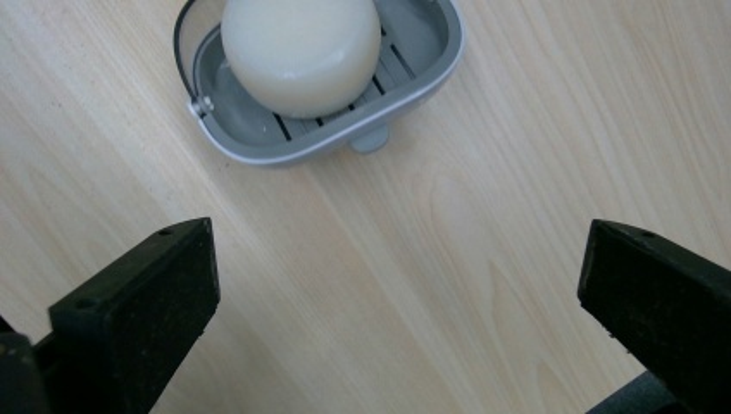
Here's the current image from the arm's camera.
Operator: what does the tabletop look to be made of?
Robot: It looks like light wood or a wood-grain laminate.
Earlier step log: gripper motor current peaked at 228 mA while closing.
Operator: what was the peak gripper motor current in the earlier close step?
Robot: It peaked at 228 mA.
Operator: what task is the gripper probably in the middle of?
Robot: probably picking or placing soap
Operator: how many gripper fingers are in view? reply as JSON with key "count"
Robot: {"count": 2}
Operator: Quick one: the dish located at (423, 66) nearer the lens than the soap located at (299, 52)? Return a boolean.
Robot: false
